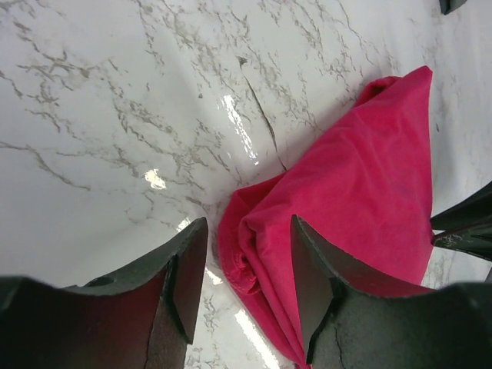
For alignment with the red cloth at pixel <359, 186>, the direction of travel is right.
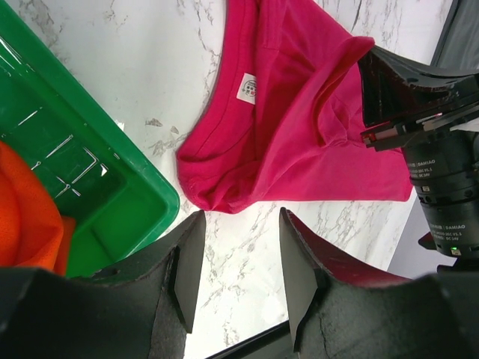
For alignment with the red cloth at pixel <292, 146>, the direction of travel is right.
